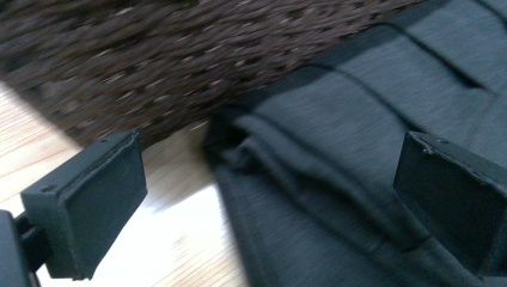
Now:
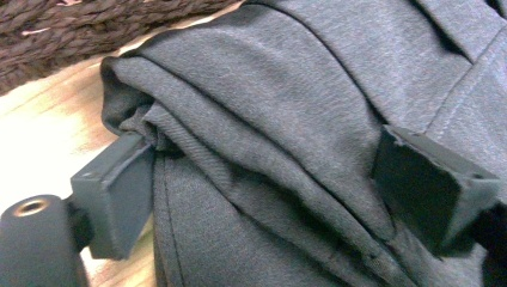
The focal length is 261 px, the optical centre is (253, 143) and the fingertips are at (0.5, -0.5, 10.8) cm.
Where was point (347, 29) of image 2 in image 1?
[379, 76]
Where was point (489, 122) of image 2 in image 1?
out of view
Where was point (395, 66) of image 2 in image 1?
[427, 98]
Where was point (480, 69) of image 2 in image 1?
[503, 100]
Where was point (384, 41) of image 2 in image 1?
[413, 82]
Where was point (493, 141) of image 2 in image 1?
out of view
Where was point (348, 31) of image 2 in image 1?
[381, 77]
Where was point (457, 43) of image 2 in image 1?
[478, 81]
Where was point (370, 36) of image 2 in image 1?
[400, 79]
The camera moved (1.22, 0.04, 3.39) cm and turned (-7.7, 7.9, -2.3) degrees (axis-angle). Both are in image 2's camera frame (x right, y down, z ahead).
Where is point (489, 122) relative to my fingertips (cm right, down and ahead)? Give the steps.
Same point in image 1: out of view, so can't triangulate
Estimated depth ≈ 13.4 cm
Right of the camera ≈ 12.3 cm
Down from the camera ≈ -1.1 cm
Offset = (right, down, depth) - fingertips = (12.3, -1.1, 13.4) - (0.5, -0.5, 10.8) = (11.8, -0.6, 2.6) cm
Between the fingers? no
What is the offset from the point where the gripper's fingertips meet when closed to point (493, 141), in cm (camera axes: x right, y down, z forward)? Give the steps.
Same point in image 1: out of view, so can't triangulate
Estimated depth ≈ 13.1 cm
Right of the camera ≈ 12.2 cm
Down from the camera ≈ -0.1 cm
Offset = (right, down, depth) - fingertips = (12.2, -0.1, 13.1) - (0.5, -0.5, 10.8) = (11.7, 0.4, 2.3) cm
Between the fingers? no
